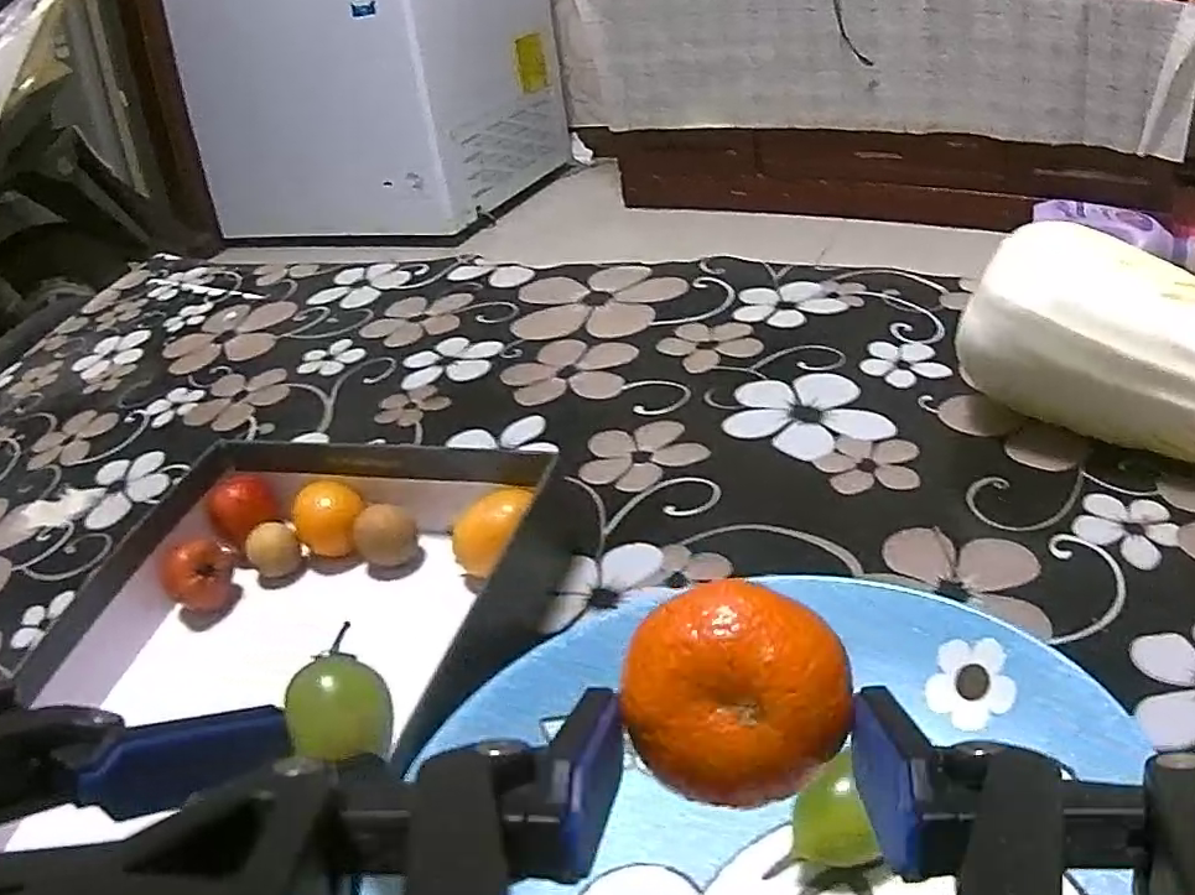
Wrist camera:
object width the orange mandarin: 3.6 cm
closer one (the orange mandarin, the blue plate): The orange mandarin
